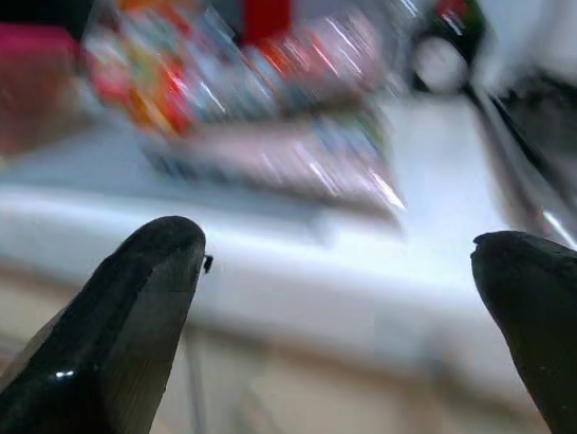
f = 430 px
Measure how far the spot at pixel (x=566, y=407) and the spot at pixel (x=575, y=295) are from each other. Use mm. 20 mm.
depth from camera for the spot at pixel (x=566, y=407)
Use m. 0.072 m.
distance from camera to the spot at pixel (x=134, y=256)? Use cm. 7.6 cm.
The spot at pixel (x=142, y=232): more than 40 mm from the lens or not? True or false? True.
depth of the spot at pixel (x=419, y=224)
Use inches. 7.4 in.
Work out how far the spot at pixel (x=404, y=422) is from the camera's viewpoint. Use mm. 167 mm.
